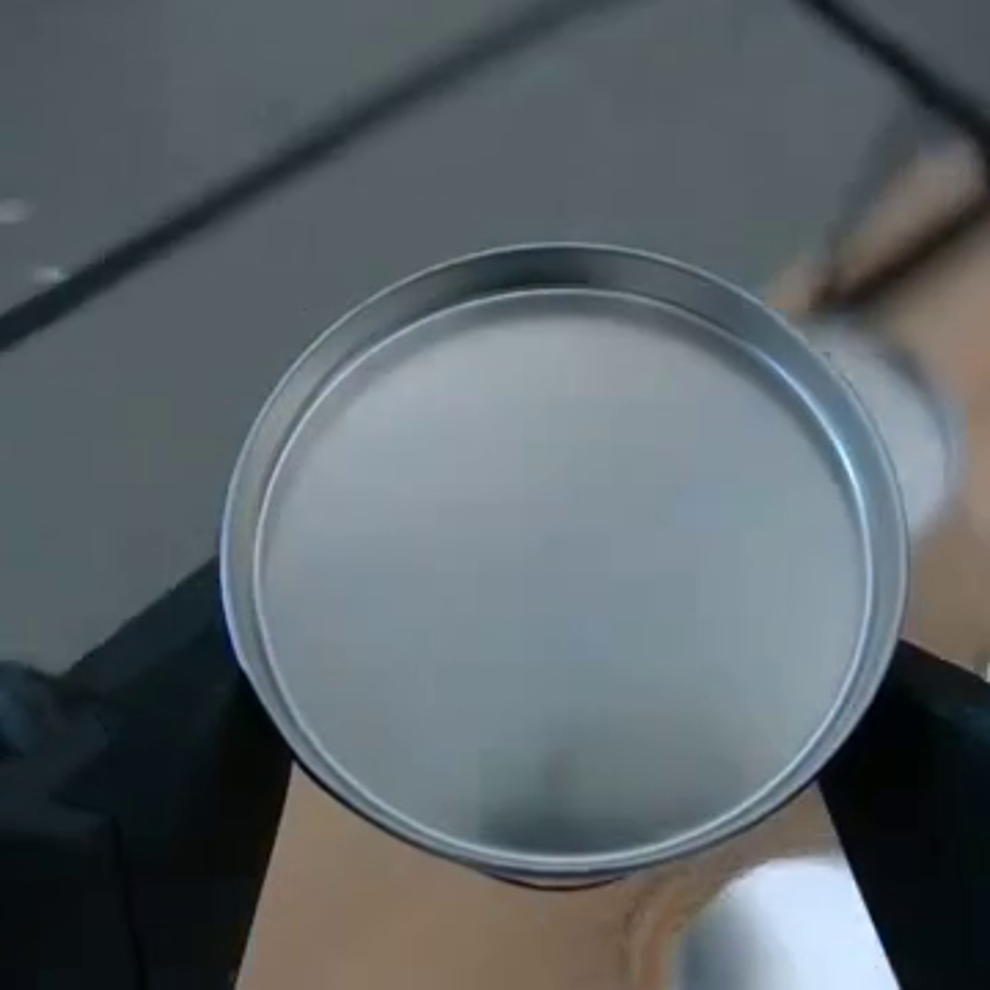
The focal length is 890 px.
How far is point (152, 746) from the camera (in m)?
0.068
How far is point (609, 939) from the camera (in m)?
0.284
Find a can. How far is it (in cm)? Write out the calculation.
Position in the image: (567, 526)
Edges: (330, 329), (795, 794)
Apparent span = √((795 − 330)² + (794 − 329)²) = 658 px
Actual span ≈ 6.6 cm
Distance from the camera = focal length × actual span / apparent span = 890 × 6.6 / 658 = 8.9 cm
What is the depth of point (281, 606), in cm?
9.1
